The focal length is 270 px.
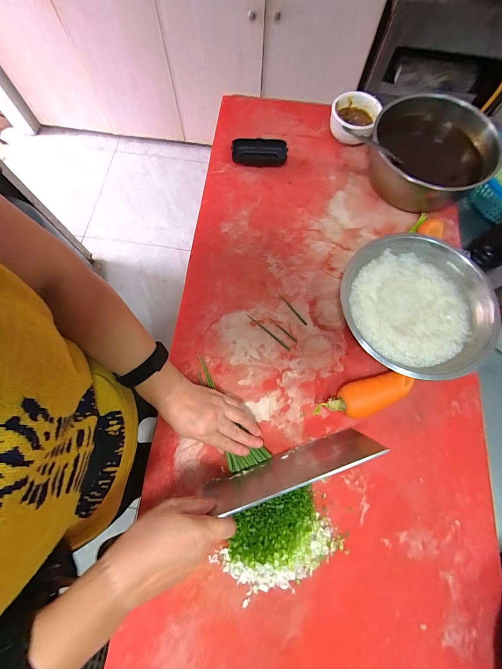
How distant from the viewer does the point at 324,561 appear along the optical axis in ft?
1.223

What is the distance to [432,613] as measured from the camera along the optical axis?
0.360 metres

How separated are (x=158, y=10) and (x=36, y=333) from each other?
1491 mm

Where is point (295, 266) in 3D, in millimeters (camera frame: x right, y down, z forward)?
(81, -125, 505)

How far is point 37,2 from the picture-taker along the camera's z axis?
103.4 centimetres

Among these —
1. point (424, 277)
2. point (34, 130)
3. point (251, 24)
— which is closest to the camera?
point (424, 277)

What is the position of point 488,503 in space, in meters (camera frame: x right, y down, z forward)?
(0.343, 0.244, 0.396)

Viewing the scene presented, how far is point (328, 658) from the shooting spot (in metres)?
0.343

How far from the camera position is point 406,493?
15.73 inches

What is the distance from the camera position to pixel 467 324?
42.5 cm

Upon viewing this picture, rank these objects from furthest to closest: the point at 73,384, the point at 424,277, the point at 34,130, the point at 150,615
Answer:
the point at 34,130, the point at 424,277, the point at 150,615, the point at 73,384

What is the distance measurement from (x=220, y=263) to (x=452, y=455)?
48.2 centimetres

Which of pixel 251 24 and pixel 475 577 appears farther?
pixel 251 24

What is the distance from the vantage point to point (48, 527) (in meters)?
0.204

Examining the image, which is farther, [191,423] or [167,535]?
[191,423]

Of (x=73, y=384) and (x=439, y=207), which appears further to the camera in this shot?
(x=439, y=207)

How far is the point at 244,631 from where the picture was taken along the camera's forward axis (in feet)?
1.145

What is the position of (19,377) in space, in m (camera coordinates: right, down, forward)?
(-0.145, 0.027, 0.172)

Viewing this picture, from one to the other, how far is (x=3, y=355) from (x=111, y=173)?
169.3 centimetres

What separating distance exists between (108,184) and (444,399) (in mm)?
1758

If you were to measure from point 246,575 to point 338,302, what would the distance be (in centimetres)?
42.7

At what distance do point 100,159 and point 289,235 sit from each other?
148.9cm

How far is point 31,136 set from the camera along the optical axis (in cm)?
151.9
